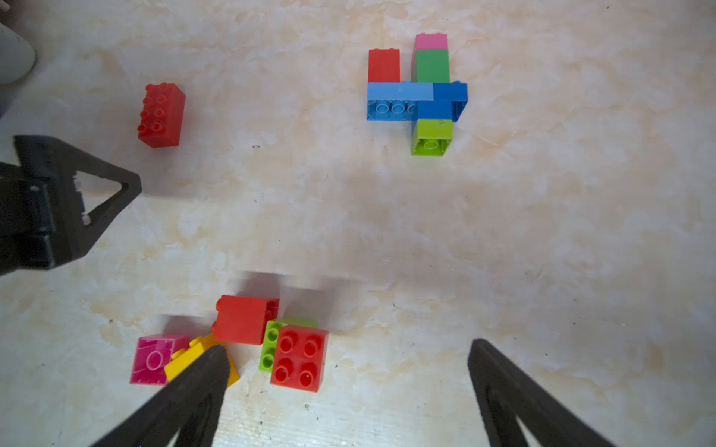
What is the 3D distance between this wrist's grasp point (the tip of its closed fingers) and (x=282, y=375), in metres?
0.095

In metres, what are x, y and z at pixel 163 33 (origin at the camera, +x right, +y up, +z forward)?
(-0.245, 0.224, 0.331)

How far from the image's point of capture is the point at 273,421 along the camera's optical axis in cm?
20.7

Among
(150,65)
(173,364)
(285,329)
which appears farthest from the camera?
(150,65)

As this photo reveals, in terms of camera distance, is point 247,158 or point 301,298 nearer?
point 301,298

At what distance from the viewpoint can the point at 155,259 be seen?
25.0 centimetres

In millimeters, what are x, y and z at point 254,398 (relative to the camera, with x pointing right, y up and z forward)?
(-80, -144, 212)

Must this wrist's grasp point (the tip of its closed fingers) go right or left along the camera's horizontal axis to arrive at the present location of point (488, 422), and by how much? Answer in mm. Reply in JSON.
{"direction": "right", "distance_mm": 47}

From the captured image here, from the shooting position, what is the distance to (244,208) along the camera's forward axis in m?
0.258

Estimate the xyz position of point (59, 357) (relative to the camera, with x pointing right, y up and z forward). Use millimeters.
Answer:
(-266, -123, 231)

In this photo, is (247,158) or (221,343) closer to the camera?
(221,343)

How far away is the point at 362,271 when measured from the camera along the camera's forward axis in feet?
0.765

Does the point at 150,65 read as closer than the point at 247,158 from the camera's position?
No

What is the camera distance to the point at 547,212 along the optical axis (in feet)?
0.775

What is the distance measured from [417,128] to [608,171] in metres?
0.191

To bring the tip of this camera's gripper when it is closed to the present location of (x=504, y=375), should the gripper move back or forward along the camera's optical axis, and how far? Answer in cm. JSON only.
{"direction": "back", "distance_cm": 1.9}

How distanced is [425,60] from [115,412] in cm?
41.4

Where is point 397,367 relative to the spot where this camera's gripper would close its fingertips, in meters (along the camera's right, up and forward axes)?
(0.040, -0.069, 0.115)

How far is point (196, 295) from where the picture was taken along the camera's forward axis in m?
0.238

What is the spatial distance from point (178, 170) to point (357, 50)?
242 mm

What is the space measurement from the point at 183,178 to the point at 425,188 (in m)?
0.257

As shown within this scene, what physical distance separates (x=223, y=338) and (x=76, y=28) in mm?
455

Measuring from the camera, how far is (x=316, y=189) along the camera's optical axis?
0.258m

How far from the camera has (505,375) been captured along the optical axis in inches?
2.97

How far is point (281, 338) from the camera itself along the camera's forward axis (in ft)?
0.552

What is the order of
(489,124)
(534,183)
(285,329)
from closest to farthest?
(285,329)
(534,183)
(489,124)

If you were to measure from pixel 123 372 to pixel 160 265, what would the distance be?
90mm
